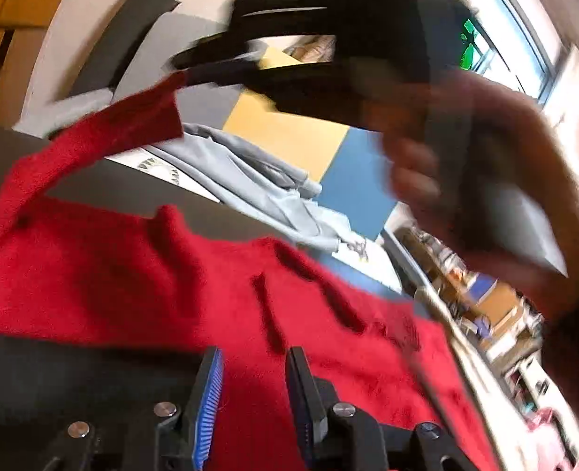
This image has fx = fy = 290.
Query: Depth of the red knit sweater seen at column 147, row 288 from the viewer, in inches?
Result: ~7.4 in
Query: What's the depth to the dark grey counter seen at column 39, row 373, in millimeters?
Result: ~100 mm
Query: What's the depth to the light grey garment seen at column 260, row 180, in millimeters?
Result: ~806 mm
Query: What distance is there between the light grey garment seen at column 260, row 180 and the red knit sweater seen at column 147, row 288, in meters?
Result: ~0.649 m
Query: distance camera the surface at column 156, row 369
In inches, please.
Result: ~6.0 in
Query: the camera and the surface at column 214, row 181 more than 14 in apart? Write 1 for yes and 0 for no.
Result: 1
